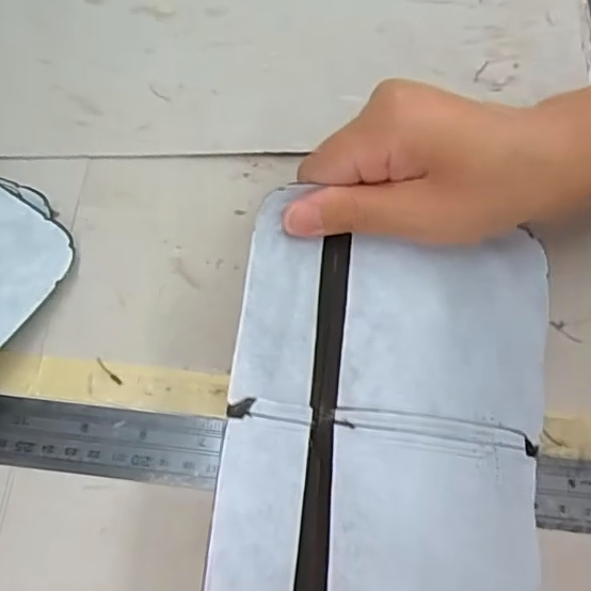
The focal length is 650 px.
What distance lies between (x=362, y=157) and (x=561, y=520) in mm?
165

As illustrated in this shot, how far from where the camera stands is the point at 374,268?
263mm

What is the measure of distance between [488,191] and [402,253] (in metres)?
0.04

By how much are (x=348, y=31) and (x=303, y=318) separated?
17.6 centimetres

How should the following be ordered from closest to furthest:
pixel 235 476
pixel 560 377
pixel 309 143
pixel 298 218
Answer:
pixel 235 476
pixel 298 218
pixel 560 377
pixel 309 143

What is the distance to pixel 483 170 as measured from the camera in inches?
9.56

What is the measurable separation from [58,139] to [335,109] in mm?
140

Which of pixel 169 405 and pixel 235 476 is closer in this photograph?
pixel 235 476

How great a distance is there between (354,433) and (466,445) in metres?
0.05

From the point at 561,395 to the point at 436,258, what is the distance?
8.3cm

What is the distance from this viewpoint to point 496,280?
0.27 meters

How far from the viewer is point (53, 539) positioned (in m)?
0.26

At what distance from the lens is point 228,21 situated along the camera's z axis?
13.82 inches

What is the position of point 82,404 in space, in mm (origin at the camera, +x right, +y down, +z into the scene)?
(-93, 48, 281)

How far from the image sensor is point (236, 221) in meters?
0.31

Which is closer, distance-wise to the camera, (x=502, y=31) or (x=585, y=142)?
(x=585, y=142)

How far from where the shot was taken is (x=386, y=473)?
9.41 inches

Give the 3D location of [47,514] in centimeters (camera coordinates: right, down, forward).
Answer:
(-10.2, 9.1, 26.6)

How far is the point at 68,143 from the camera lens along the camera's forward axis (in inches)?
12.80

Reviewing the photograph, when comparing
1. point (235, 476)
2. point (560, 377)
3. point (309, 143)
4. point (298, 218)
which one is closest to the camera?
point (235, 476)

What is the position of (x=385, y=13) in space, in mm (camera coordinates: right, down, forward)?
(48, -151, 350)

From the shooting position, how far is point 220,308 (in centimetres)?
29.8

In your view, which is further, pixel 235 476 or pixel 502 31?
pixel 502 31
